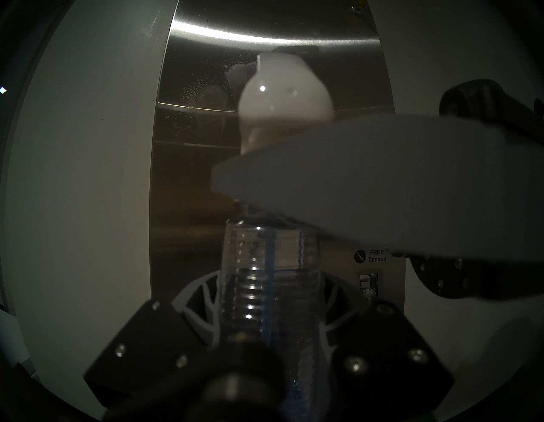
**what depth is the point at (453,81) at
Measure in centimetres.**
I'd say 37.3 centimetres.

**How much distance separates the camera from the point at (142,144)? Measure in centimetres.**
About 20.6 centimetres.

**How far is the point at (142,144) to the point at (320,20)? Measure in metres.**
About 0.292 metres apart.

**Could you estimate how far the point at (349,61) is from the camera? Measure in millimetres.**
Its depth is about 253 millimetres.

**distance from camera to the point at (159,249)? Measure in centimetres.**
Somewhere near 20.3 centimetres.

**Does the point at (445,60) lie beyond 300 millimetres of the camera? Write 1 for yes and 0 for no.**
1

